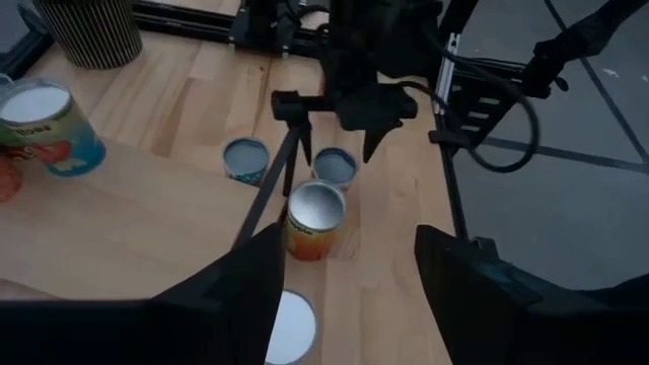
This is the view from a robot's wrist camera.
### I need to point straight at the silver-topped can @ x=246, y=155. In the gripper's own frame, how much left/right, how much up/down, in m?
0.124 m to the left, 0.062 m down.

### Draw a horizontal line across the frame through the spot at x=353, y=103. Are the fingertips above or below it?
Below.

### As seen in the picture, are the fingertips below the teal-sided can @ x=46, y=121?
Yes.

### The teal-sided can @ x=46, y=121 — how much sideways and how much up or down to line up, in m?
0.304 m to the left, 0.003 m up.

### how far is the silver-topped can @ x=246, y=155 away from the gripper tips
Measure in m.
~0.379 m.

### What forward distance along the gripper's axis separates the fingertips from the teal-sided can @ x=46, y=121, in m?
~0.244 m.

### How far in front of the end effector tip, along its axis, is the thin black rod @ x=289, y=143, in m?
~0.212 m.

